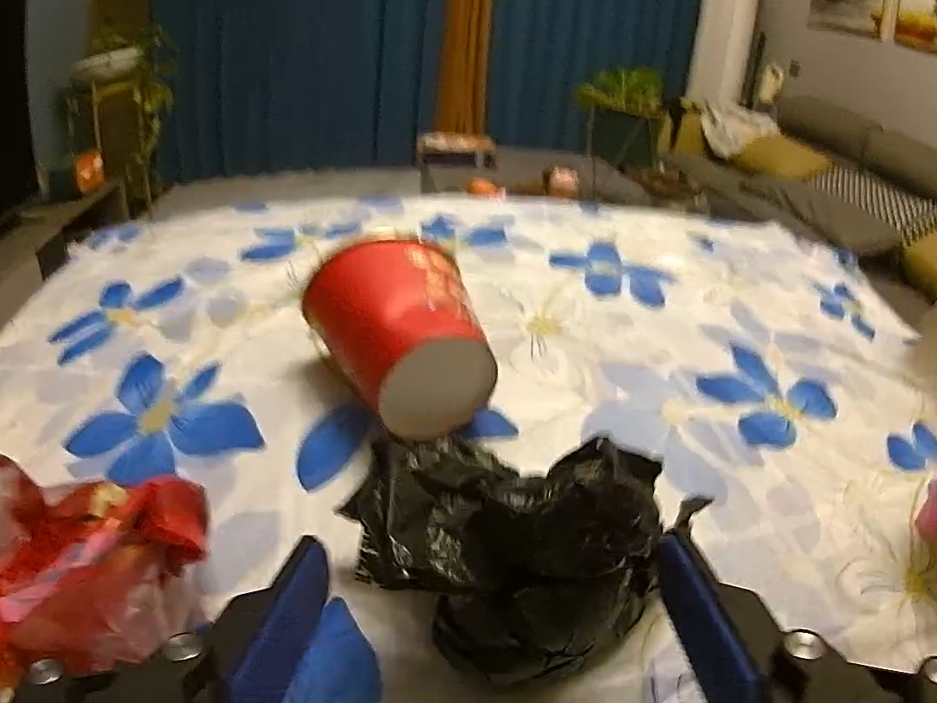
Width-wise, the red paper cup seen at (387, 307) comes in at 6.1 cm.
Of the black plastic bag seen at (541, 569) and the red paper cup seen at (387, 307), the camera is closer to the black plastic bag.
